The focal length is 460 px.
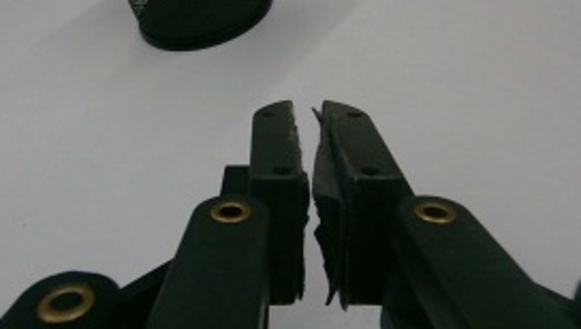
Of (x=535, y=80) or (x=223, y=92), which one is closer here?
(x=535, y=80)

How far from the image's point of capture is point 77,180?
20.0cm

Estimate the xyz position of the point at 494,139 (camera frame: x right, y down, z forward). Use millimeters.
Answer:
(78, -9, 180)

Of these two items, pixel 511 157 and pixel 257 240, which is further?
pixel 511 157

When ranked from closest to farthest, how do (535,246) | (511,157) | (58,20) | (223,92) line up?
(535,246)
(511,157)
(223,92)
(58,20)

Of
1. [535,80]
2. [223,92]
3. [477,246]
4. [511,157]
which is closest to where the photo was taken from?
[477,246]

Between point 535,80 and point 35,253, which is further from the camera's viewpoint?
point 535,80

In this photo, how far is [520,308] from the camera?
0.059m

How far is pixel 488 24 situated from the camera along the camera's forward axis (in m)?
0.230

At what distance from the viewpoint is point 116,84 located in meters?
0.246

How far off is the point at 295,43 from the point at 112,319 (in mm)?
206

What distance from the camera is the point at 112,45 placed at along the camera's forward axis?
0.900 ft

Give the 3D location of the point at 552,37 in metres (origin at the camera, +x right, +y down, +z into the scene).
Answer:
(0.121, -0.059, 0.217)

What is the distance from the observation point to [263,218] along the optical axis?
0.076 m

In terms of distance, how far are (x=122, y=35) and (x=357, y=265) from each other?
24.8 centimetres

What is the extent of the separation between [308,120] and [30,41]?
211 mm

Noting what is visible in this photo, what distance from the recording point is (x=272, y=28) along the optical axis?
258mm

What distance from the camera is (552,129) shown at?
0.591ft

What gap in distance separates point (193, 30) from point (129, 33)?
0.055 metres

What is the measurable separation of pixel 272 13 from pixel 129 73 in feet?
0.292

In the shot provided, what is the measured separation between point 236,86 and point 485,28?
4.95 inches

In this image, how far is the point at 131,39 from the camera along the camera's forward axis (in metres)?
0.276

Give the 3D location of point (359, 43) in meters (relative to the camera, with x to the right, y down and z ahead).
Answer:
(0.035, -0.061, 0.236)
